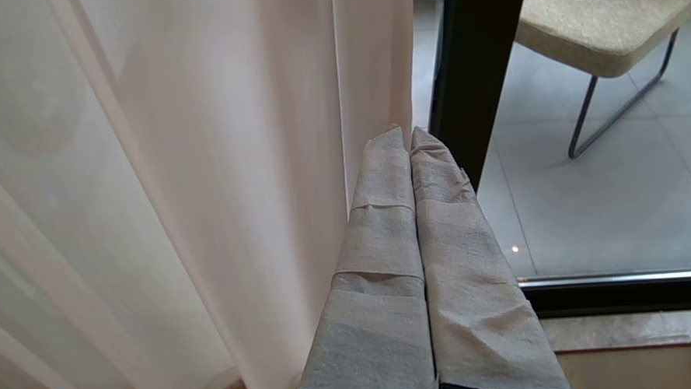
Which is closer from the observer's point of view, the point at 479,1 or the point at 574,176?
the point at 479,1

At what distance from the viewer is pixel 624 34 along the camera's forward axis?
118.6 centimetres

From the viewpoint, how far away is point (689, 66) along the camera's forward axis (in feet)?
5.285

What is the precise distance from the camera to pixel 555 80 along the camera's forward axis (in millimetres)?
1585

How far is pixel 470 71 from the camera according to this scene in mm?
632

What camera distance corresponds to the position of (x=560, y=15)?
124.9 centimetres

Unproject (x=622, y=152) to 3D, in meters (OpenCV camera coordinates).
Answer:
(0.775, -0.113, 1.390)

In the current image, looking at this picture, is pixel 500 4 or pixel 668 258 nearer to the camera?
pixel 500 4

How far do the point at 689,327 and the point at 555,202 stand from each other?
1.313ft

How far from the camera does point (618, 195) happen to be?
130.4 cm

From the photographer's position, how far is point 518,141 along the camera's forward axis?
1.432 meters

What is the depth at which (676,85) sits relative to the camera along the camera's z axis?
155.4 centimetres

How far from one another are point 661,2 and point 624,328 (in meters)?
0.829

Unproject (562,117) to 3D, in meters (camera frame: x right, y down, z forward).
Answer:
(0.645, -0.223, 1.481)

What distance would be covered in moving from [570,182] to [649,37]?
1.312ft

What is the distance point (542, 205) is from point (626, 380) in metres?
0.439

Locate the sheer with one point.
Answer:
(12,68)
